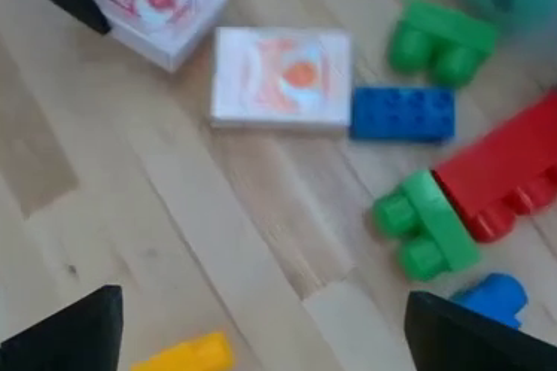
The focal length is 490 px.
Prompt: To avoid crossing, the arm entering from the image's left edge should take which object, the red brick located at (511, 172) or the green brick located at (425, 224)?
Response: the green brick

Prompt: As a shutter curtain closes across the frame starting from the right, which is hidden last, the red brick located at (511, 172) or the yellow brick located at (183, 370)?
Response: the yellow brick

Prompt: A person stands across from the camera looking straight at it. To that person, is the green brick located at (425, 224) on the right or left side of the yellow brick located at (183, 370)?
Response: left

